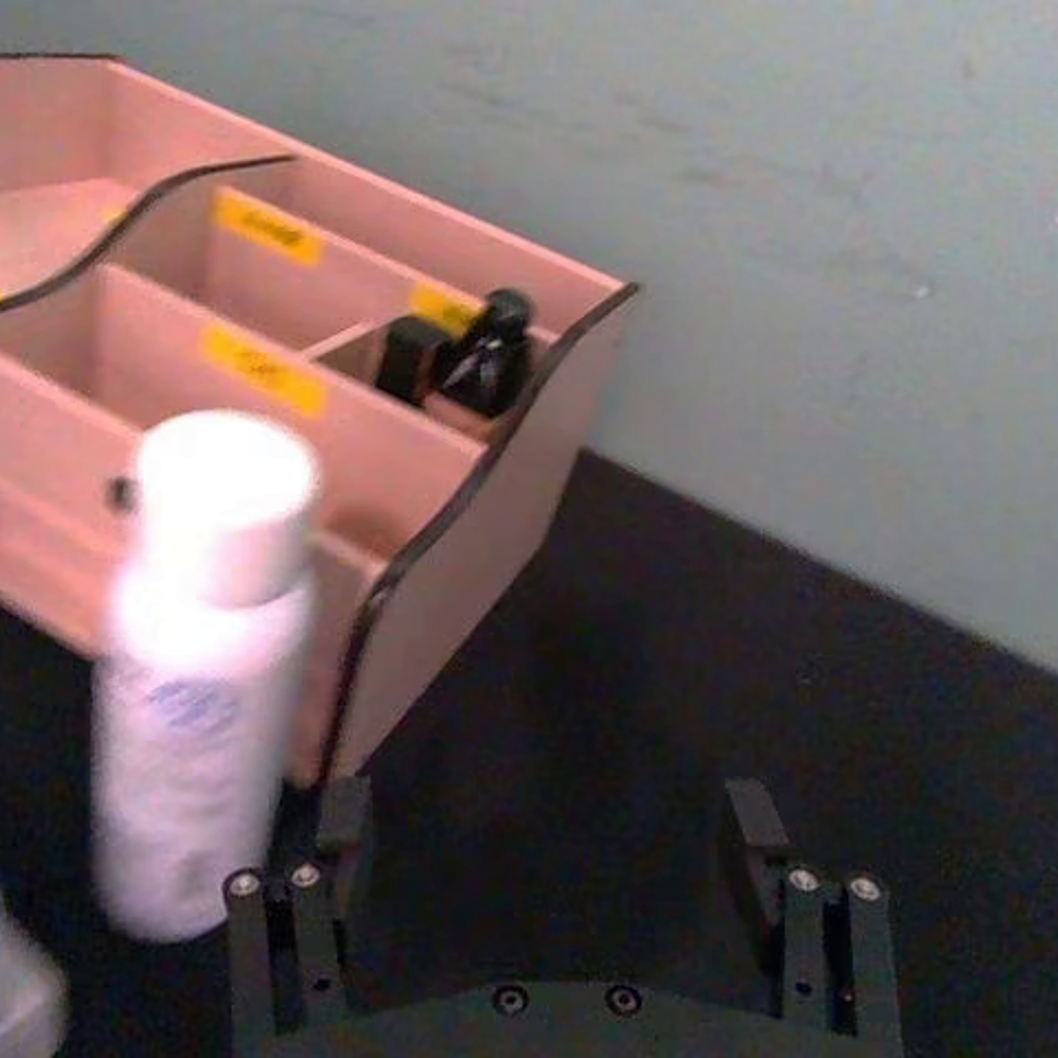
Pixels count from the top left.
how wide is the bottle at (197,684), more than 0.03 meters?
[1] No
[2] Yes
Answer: 2
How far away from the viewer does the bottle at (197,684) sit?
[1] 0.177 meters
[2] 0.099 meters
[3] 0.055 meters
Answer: 1
